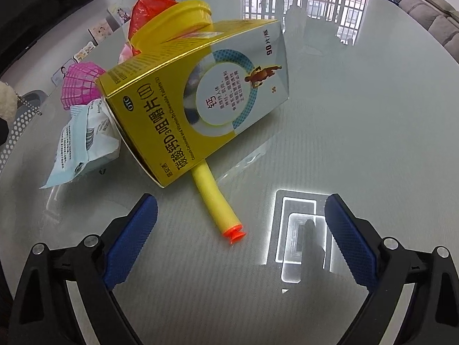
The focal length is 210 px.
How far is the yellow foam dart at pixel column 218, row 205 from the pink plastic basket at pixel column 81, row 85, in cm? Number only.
18.2

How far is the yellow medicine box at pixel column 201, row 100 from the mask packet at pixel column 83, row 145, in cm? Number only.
9.0

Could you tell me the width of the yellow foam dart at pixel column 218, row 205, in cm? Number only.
1.3

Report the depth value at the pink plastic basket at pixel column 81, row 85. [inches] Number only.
6.6

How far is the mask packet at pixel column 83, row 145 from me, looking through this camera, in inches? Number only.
4.6

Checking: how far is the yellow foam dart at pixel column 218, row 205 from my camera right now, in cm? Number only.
12.0

